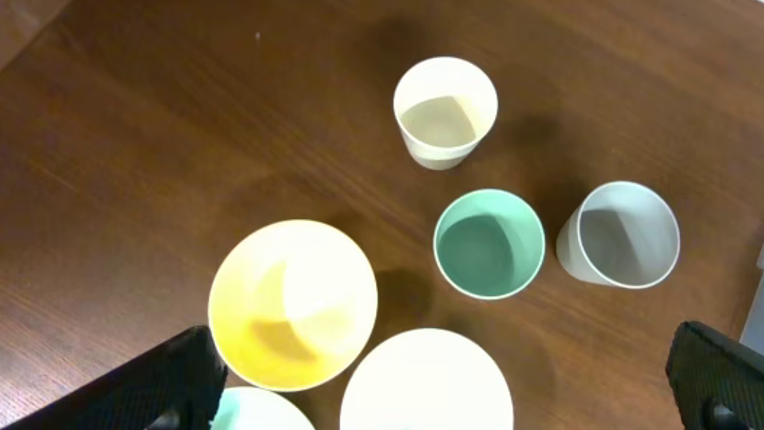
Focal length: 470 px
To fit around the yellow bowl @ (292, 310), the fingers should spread 12.0 cm.
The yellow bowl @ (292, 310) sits 38.2 cm from the camera.
